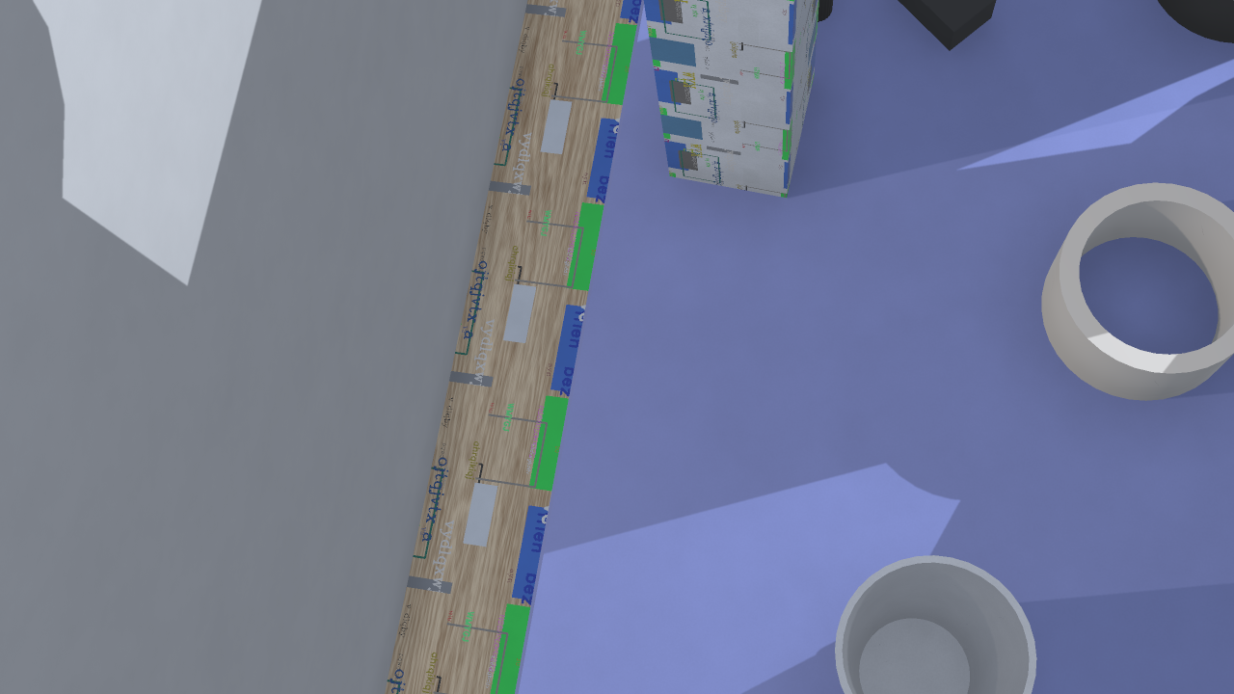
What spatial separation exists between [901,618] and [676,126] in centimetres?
25.7

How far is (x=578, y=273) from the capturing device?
1.687 meters

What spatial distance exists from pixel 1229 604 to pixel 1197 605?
0.57 inches

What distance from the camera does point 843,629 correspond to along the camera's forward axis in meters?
0.628

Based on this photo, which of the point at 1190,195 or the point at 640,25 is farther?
the point at 640,25

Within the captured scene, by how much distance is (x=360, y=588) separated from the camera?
56.32 inches

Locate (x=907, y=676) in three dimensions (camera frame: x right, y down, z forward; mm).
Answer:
(135, 153, 707)

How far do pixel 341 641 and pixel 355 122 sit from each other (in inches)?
18.95

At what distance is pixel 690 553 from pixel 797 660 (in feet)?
0.235

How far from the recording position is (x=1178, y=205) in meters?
0.719

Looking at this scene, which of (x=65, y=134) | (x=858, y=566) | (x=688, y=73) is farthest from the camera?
(x=65, y=134)

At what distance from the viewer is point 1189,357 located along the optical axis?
2.277 ft

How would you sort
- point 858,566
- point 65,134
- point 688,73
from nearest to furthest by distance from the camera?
point 688,73 → point 858,566 → point 65,134

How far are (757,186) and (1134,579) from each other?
0.871 ft

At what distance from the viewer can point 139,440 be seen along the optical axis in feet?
3.018

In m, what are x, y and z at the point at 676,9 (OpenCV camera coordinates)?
(0.024, -0.139, 0.623)

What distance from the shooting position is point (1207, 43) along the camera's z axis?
0.790 meters

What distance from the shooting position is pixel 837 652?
24.63 inches

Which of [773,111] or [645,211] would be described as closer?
[773,111]

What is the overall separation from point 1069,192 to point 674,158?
0.663 ft

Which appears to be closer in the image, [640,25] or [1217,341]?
[1217,341]

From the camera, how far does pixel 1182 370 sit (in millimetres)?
693

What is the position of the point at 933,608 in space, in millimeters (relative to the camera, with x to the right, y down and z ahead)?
(145, 120, 694)
